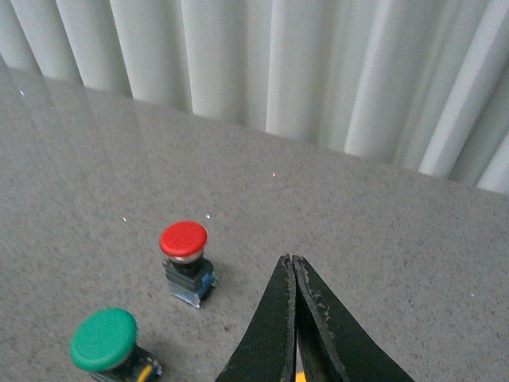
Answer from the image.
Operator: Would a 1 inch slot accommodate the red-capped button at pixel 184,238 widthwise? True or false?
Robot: false
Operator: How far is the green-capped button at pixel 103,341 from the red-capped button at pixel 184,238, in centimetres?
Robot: 9.1 centimetres
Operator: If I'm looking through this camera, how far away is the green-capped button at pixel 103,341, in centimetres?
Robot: 18.9 centimetres
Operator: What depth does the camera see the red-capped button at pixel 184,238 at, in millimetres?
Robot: 254 millimetres
